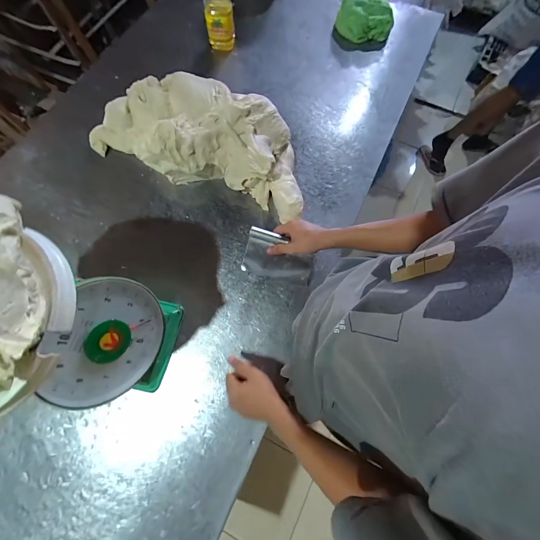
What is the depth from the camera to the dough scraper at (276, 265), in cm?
54.5
